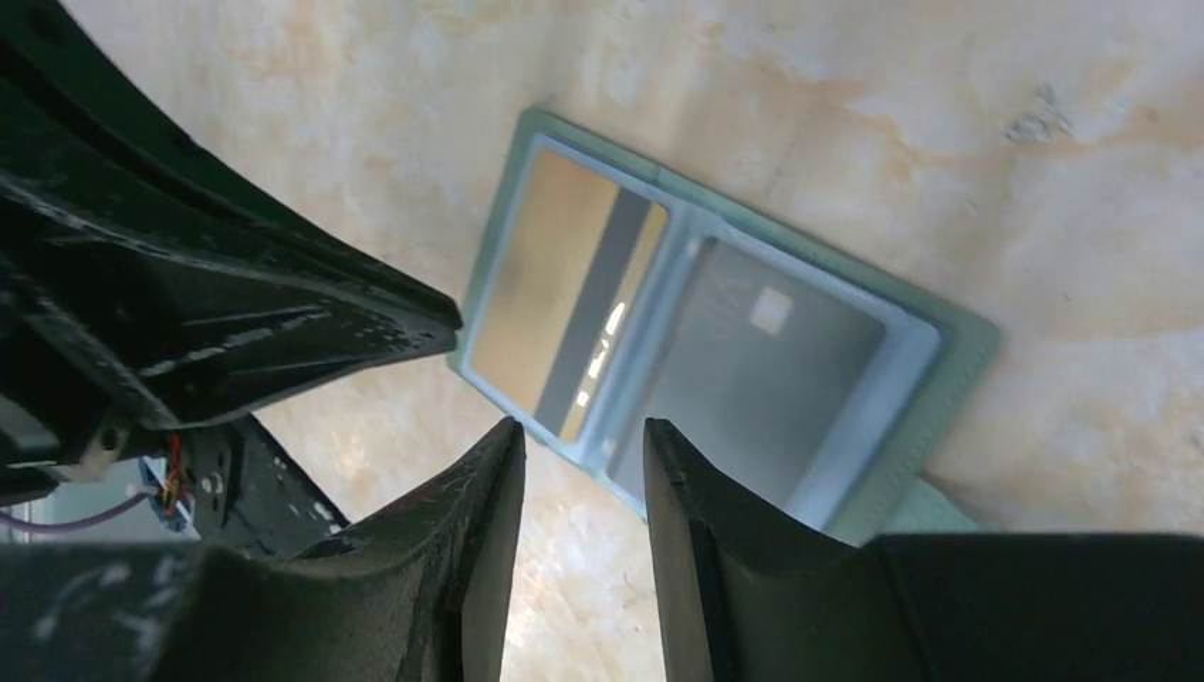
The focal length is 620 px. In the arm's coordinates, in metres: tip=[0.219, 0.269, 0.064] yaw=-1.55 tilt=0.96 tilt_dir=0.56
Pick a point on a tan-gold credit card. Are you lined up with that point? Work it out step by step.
Tan-gold credit card: at (587, 230)
Going straight down, the gripper lands at: (676, 402)
Gap right in the image ≈ -0.033 m
Gap up in the image ≈ 0.053 m
Image right, in the arm's axes = (cos(yaw), sin(yaw)) = (cos(-1.55), sin(-1.55)) = (0.021, -1.000)
Image up, in the arm's axes = (-sin(yaw), cos(yaw)) = (1.000, 0.021)
Move = gap right * image right + gap up * image up = -0.033 * (0.021, -1.000) + 0.053 * (1.000, 0.021) = (0.052, 0.034) m
New position = tip + move = (0.219, 0.269) + (0.052, 0.034) = (0.271, 0.303) m
Length of the move = sqrt(0.052^2 + 0.034^2) = 0.062 m
Lined up (within 0.02 m)? 0.062 >= 0.02, so no
